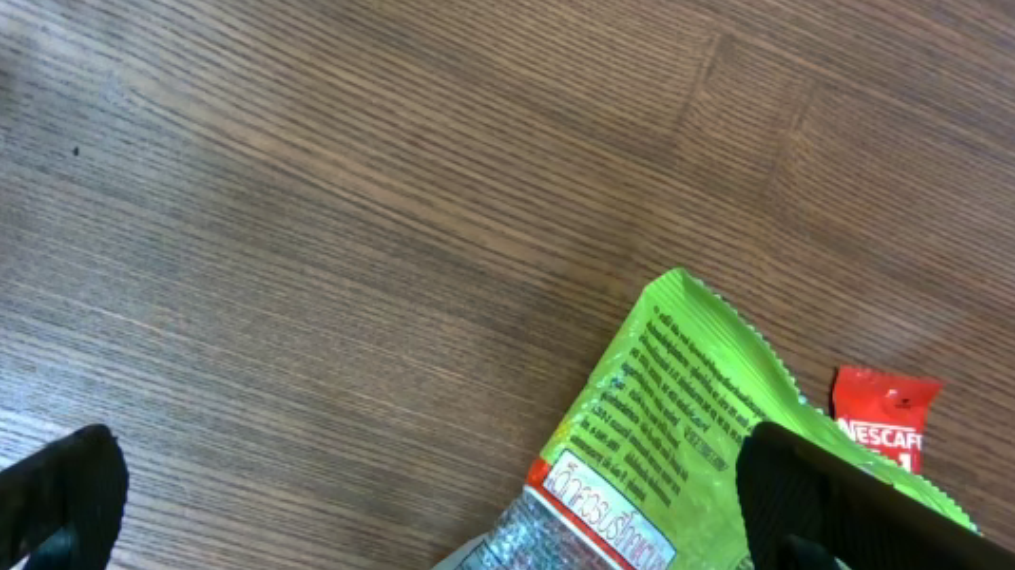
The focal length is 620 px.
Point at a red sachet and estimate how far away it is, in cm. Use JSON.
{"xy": [882, 399], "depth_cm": 20.2}
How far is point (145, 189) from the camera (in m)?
0.179
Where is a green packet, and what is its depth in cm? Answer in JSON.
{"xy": [633, 479], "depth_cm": 16.7}
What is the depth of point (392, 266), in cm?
18.8
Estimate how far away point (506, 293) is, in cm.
19.3
